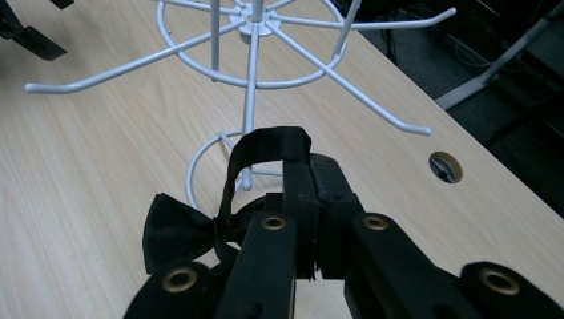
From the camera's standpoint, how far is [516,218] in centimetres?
37.0

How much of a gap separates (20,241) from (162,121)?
0.18 metres

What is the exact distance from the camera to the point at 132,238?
28.1 cm

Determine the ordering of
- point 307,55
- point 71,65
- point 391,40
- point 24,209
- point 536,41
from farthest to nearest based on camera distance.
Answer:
point 391,40 > point 536,41 > point 71,65 > point 24,209 > point 307,55

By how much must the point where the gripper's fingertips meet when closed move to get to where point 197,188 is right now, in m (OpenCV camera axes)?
(-0.101, 0.025, 0.204)

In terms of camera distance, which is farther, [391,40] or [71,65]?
[391,40]

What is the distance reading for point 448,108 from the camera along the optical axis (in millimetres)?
1267

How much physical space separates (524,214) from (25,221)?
57.1 centimetres

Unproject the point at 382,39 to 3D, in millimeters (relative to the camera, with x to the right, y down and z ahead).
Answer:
(520, -619, 1485)

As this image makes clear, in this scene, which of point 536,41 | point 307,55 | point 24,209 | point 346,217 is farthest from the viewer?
point 536,41

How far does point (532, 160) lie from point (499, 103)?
0.30 meters

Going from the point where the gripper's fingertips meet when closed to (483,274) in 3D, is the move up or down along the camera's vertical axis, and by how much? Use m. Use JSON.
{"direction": "down", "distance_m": 0.016}

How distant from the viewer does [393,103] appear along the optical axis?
43.1cm

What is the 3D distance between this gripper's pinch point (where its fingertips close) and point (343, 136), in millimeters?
285

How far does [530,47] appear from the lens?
3.921 feet

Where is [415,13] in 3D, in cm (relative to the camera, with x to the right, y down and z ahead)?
(70.6, -76.6, 151.2)

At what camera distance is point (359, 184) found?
35.5 centimetres

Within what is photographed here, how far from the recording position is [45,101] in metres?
0.34

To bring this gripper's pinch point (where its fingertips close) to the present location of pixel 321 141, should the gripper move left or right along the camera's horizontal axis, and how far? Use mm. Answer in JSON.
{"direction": "right", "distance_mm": 43}

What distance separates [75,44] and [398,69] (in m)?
0.48

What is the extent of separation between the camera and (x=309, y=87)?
41.8 centimetres

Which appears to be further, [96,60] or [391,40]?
[391,40]

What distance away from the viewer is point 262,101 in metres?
0.39

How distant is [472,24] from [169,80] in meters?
1.91

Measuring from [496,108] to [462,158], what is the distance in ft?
4.04

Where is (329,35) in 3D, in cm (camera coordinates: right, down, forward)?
(8.0, -20.8, 48.4)

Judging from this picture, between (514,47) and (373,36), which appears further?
(373,36)
